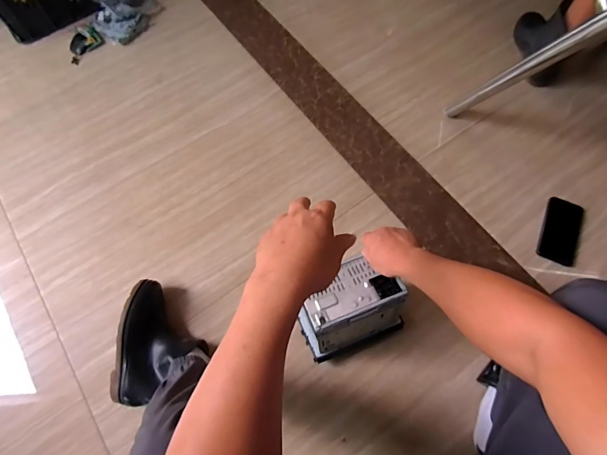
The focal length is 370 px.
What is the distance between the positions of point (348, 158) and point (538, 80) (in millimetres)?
629

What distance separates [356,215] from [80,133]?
2.776 ft

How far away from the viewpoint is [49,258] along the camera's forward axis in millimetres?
885

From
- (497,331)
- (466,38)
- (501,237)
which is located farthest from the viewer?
(466,38)

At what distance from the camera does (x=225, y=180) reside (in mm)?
985

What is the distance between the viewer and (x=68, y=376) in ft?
2.611

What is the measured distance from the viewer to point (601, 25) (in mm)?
602

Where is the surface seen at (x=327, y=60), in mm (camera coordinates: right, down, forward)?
(75, -538, 1150)

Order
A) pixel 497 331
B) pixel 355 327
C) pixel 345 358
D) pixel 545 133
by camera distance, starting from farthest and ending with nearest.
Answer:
1. pixel 545 133
2. pixel 345 358
3. pixel 355 327
4. pixel 497 331

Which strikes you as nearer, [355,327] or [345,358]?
[355,327]

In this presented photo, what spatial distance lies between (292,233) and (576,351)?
0.268m

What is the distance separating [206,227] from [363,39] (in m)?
0.815

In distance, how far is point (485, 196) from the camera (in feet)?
3.148

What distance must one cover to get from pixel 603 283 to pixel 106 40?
4.672 ft

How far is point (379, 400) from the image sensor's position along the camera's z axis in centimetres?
79.6

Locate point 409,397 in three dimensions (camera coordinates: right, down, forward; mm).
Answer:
(223, 357, 798)

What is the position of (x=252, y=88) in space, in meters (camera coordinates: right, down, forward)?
(-0.158, -0.428, 1.102)

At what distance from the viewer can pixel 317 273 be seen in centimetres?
34.1

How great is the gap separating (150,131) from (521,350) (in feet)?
3.375

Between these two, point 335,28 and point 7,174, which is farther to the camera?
point 335,28

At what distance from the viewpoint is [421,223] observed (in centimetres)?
94.6

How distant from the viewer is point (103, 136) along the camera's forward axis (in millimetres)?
1044
